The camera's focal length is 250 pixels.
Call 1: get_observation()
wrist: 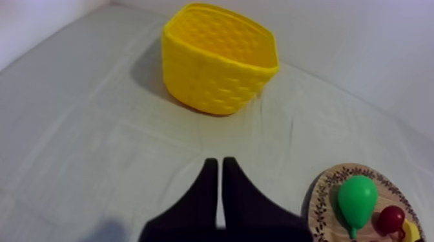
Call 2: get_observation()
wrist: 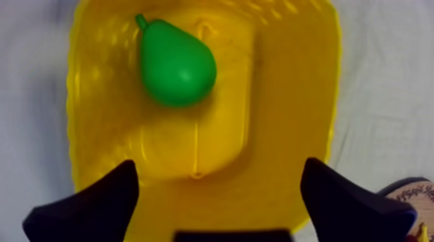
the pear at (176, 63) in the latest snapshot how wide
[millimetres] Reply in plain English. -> I'd estimate 62 mm.
